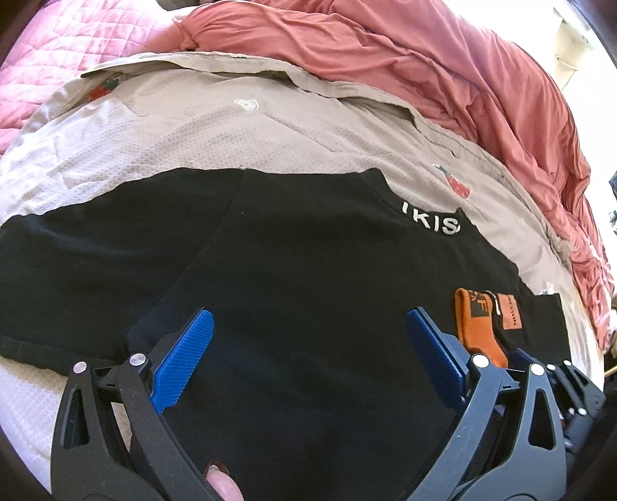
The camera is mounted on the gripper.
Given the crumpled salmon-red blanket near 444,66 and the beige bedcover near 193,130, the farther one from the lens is the crumpled salmon-red blanket.
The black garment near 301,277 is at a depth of 146 millimetres.
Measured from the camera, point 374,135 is 297 millimetres away.
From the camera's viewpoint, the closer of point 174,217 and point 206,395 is point 206,395.
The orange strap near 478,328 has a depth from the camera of 158 millimetres.
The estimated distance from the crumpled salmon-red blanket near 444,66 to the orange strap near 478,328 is 483 millimetres.
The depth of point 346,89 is 333 millimetres.
